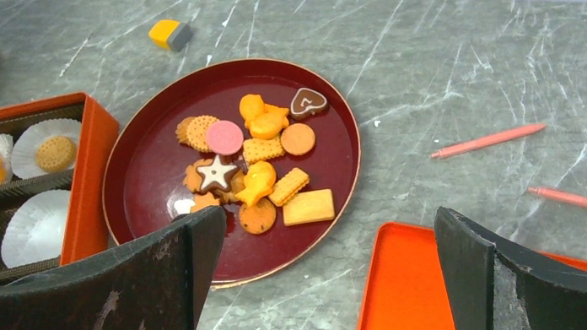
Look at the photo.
Which side would I find the orange cookie at 258,217 on relative to my fingers, left or right?
left

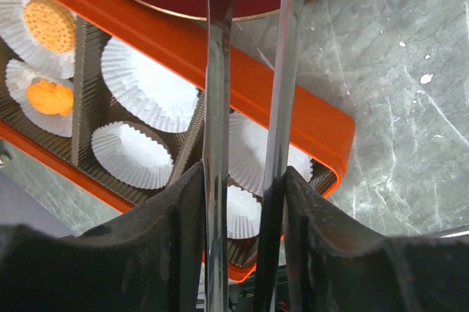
Which side would I find the orange cookie at 50,24 on relative to my fingers, left or right?
left

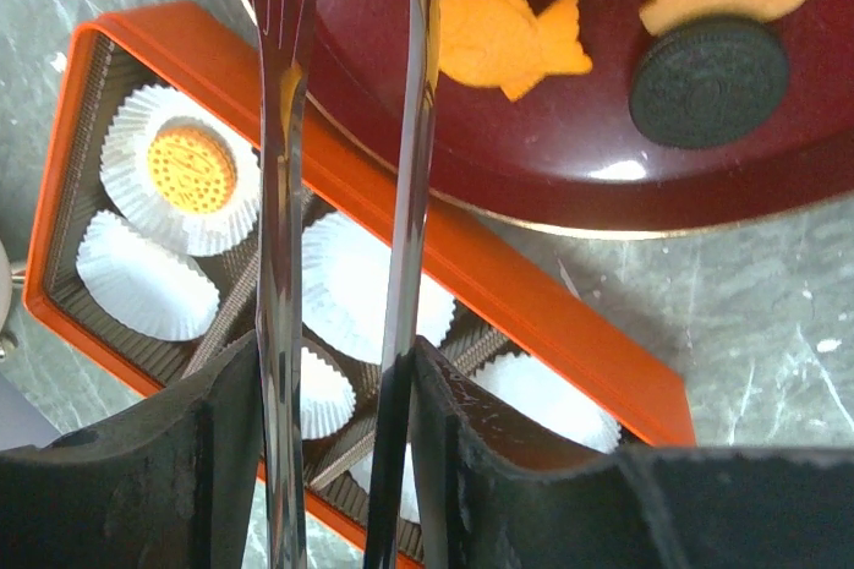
Which side would I find the dark round at 712,76 on relative to my fingers, left or right?
right

